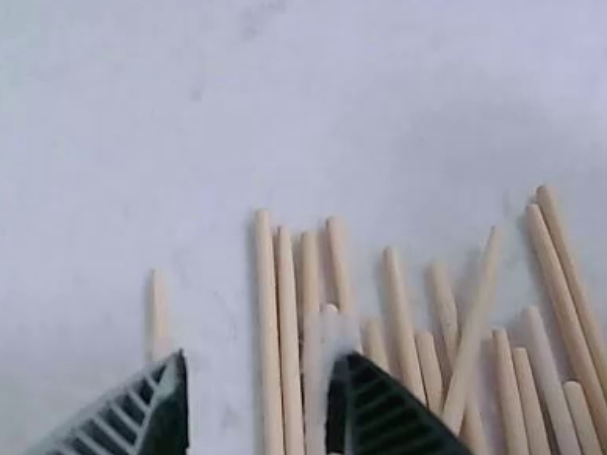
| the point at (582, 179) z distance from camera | 25.1cm |
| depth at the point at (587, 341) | 22.4cm |
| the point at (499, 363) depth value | 22.0cm |
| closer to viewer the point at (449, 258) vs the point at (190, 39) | the point at (449, 258) |
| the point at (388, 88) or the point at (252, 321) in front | the point at (252, 321) |
